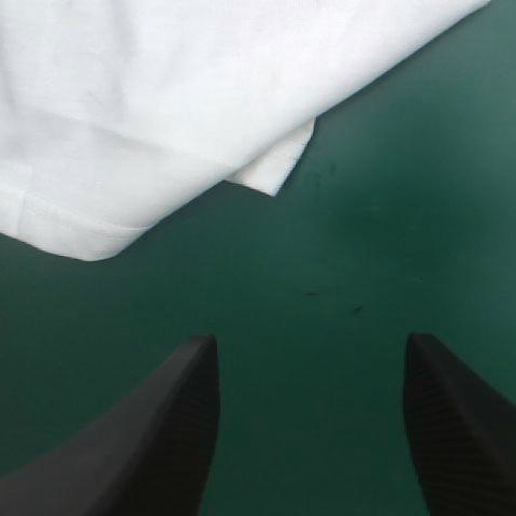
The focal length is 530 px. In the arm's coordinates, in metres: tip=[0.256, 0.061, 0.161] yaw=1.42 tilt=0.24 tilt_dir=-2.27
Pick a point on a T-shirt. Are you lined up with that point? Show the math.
T-shirt: pixel (106, 110)
Where the gripper would land: (351, 264)
Gap right in the picture ≈ -0.097 m
Gap up in the picture ≈ 0.055 m
Picture right, in the arm's axes = (cos(yaw), sin(yaw)) = (cos(1.42), sin(1.42)) = (0.150, 0.989)
Picture up, in the arm's axes = (-sin(yaw), cos(yaw)) = (-0.989, 0.150)
Move = gap right · picture right + gap up · picture up = -0.097 · (0.150, 0.989) + 0.055 · (-0.989, 0.150) = (-0.069, -0.088) m
New position = tip + move = (0.256, 0.061) + (-0.069, -0.088) = (0.187, -0.027) m
Length of the move = √((-0.069)² + (-0.088)²) = 0.112 m
Lined up (within 0.02 m)? 0.112 ≥ 0.02, so no
